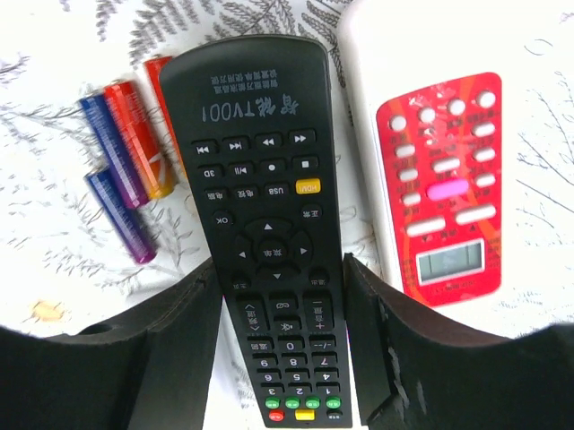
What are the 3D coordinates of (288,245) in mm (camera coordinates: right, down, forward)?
(0, 10, 125)

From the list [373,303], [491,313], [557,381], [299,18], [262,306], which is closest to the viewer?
[557,381]

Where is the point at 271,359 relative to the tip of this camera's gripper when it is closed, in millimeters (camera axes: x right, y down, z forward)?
(-6, 42, 4)

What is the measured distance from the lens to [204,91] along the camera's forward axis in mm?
102

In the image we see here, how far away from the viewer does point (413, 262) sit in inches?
5.66

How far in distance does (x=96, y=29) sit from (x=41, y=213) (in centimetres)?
8.0

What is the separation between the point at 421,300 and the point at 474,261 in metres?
0.028

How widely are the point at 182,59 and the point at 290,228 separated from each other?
62 mm

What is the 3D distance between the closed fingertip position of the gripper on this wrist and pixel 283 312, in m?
0.020

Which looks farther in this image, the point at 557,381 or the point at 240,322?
the point at 240,322

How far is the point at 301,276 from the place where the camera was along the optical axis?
5.15 inches

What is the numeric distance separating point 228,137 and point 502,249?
0.117 metres

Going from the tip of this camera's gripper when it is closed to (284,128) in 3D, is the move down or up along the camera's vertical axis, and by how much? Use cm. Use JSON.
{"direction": "up", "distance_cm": 4.6}

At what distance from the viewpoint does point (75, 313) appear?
6.90 inches

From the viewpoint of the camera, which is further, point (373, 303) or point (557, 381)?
point (373, 303)

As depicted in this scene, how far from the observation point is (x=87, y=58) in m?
0.121

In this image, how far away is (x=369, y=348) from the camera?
0.332 ft

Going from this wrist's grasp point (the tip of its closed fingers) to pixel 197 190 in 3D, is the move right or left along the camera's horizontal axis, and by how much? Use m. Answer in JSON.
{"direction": "left", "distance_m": 0.028}

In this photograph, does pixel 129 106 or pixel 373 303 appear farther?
pixel 129 106

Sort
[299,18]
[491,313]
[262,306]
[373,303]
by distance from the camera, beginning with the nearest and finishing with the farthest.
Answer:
[373,303] < [299,18] < [262,306] < [491,313]

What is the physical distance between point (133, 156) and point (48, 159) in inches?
1.48

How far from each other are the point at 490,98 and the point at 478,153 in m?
0.018

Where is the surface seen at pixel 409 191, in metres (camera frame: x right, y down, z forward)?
(0.044, -0.010, 0.128)

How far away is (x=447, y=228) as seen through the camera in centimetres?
13.6

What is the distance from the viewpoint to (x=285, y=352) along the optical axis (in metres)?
0.150

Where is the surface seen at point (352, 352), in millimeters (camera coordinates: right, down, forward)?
(24, 49, 129)

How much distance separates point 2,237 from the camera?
0.154m
